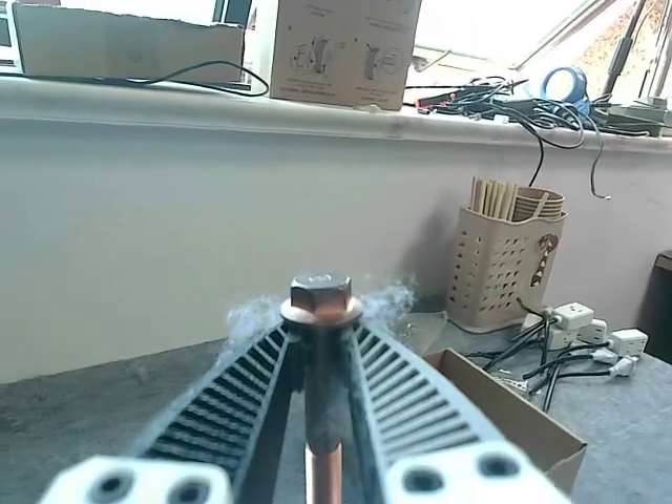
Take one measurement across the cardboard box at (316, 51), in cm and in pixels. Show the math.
True span ≈ 19.4 cm
Endpoints: (258, 50), (411, 55)
Apparent span = √((411 − 258)² + (55 − 50)²) = 153 px
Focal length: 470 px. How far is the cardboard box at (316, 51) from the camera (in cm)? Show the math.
Depth = focal length × true span ÷ apparent span = 470 × 19.4 ÷ 153 = 59.6 cm
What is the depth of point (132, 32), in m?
0.410
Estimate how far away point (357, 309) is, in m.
0.118
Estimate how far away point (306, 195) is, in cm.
55.2
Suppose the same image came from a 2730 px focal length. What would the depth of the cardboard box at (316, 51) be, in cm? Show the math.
Depth = focal length × true span ÷ apparent span = 2730 × 19.4 ÷ 153 = 346.2 cm
